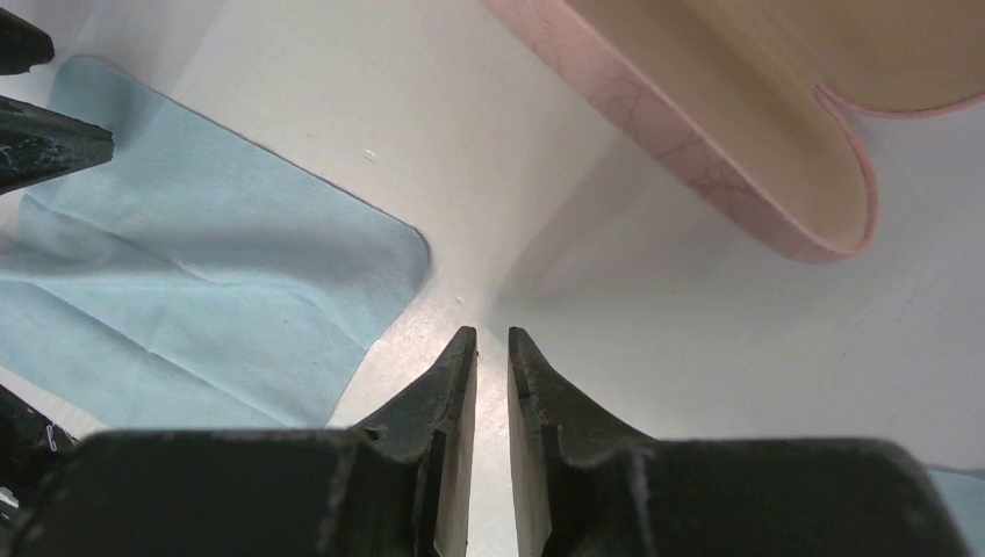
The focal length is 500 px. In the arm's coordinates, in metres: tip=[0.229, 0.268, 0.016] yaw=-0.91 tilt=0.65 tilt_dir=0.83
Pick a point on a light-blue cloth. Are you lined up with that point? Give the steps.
Light-blue cloth: at (210, 281)
Spot straight below the gripper: (495, 321)
Gap right in the picture ≈ -0.098 m
Gap up in the picture ≈ 0.011 m
Picture right, in the arm's axes = (cos(yaw), sin(yaw)) = (cos(-0.91), sin(-0.91)) = (0.614, -0.790)
Picture up, in the arm's axes = (-sin(yaw), cos(yaw)) = (0.790, 0.614)
Move = gap right × picture right + gap up × picture up = -0.098 × (0.614, -0.790) + 0.011 × (0.790, 0.614) = (-0.051, 0.084) m
Target = tip + move = (0.229, 0.268) + (-0.051, 0.084) = (0.178, 0.352) m
Length of the move = √((-0.051)² + 0.084²) = 0.098 m
Lined up (within 0.02 m)? 0.098 ≥ 0.02, so no
